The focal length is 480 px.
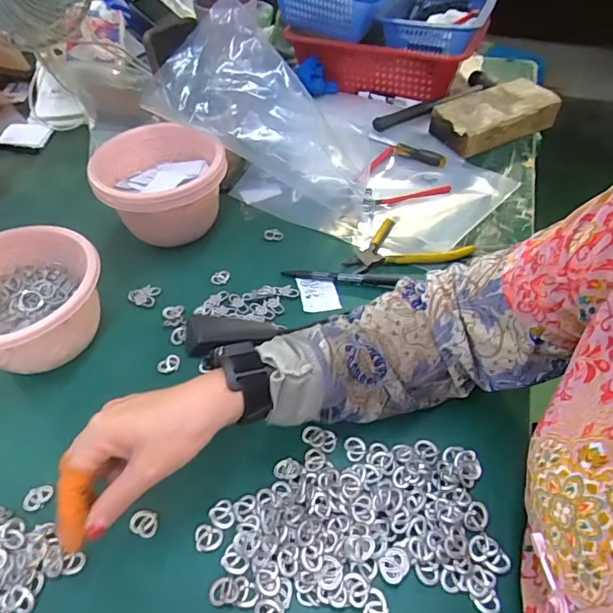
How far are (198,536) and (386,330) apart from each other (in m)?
0.215

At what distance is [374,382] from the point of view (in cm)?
38.2

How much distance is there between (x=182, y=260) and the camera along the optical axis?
1.878ft

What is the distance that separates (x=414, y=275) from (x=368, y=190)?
0.162 m

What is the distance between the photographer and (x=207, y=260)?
1.869 feet

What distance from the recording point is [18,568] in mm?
347

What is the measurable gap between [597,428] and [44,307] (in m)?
0.475

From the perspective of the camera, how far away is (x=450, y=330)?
385mm

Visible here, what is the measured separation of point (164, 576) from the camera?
34.8 centimetres

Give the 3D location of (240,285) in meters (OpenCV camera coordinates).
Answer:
(-0.075, -0.023, 0.544)

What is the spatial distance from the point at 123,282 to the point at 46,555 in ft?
0.931

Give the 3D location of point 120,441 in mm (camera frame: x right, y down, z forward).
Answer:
(-120, 87, 309)

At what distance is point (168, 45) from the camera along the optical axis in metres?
0.564

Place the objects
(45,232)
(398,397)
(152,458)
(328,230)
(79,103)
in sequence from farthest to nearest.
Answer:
(79,103), (328,230), (45,232), (398,397), (152,458)

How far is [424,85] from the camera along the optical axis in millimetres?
777

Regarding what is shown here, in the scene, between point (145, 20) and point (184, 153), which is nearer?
point (184, 153)

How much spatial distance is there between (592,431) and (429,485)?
15.4 cm

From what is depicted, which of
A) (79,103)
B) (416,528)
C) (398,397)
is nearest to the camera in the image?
(416,528)

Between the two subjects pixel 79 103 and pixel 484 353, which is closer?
pixel 484 353

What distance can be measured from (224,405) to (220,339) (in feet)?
0.206

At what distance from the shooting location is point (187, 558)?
0.357 m

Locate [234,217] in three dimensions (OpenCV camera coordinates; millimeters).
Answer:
(-94, -116, 624)

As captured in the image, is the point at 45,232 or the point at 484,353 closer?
the point at 484,353
